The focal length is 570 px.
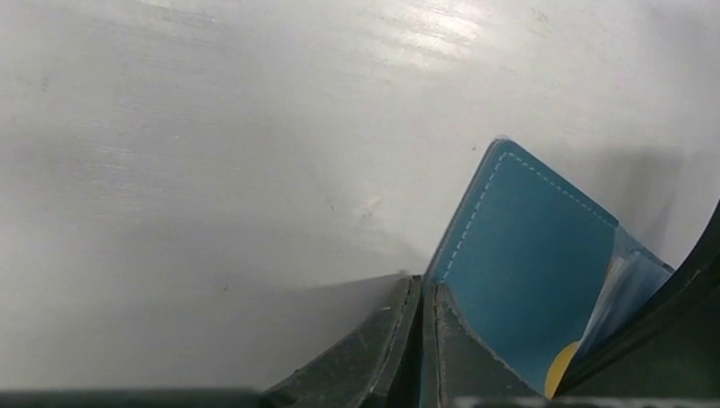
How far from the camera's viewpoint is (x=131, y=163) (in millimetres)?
112

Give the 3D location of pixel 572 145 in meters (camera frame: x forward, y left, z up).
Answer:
(0.166, -0.064, 0.018)

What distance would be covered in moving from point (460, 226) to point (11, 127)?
0.098 metres

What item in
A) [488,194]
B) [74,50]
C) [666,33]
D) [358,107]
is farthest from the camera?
[666,33]

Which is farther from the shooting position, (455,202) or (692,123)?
(692,123)

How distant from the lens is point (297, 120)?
125 mm

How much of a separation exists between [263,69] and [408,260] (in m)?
0.059

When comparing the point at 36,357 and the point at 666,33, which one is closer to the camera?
the point at 36,357

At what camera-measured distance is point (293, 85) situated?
123 mm

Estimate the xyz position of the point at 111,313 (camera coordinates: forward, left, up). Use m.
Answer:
(0.116, 0.047, -0.021)

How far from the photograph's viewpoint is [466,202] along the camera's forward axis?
15.1 centimetres

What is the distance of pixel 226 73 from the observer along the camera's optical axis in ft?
0.382

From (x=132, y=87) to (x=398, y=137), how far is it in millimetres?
57

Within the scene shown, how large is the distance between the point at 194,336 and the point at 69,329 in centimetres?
2.3

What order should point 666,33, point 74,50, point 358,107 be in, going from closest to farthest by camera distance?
point 74,50
point 358,107
point 666,33

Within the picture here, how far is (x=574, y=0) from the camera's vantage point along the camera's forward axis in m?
0.154

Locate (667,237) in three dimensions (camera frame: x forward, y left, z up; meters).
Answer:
(0.201, -0.116, -0.012)

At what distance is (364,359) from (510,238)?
8.1cm

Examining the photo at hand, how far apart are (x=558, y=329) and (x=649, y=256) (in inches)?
1.92

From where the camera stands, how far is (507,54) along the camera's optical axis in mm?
147

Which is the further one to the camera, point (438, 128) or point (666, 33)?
point (666, 33)

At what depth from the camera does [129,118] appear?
11.1 centimetres

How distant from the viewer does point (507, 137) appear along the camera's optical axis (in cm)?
15.3
